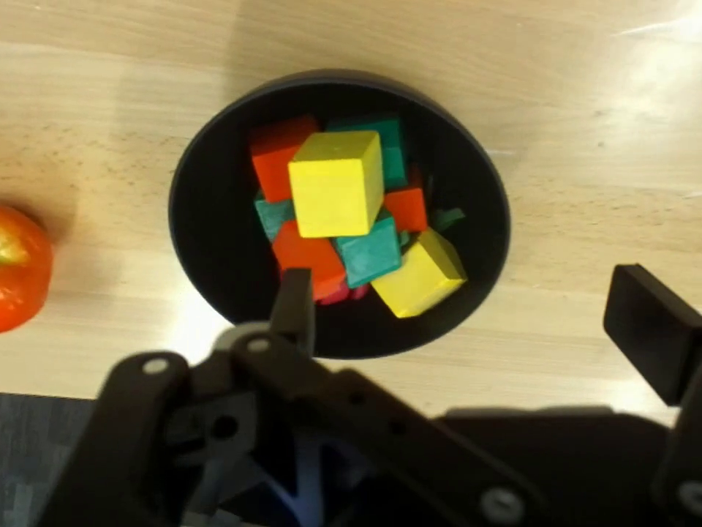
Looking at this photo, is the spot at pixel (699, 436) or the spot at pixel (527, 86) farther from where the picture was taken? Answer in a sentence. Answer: Given the spot at pixel (699, 436) and the spot at pixel (527, 86), the farther one from the lens is the spot at pixel (527, 86).
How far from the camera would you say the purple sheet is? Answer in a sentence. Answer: I'd need a view that shows the purple sheet, and this one doesn't.
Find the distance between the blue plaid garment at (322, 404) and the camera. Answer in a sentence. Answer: The camera can't see the blue plaid garment from here.
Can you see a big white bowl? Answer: no
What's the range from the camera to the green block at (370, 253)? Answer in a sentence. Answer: Seen from the camera, the green block at (370, 253) lies at a depth of 26.5 centimeters.
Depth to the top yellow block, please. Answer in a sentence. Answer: The top yellow block has a depth from the camera of 23.4 centimeters.
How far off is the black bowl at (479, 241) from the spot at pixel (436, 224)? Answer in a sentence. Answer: Measured in 3D, the distance from the spot at pixel (436, 224) to the black bowl at (479, 241) is 3.4 centimeters.
